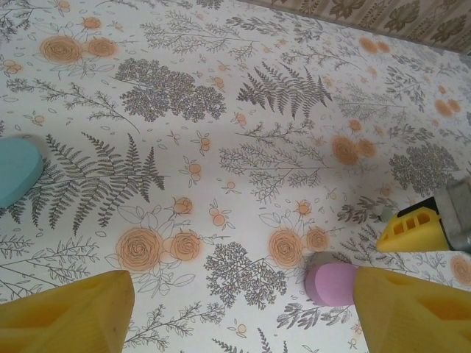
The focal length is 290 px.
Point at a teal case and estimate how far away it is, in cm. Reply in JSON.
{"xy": [15, 180], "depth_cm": 22.4}
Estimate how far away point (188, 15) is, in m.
0.41
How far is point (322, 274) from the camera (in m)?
0.28
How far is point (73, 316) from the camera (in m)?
0.07
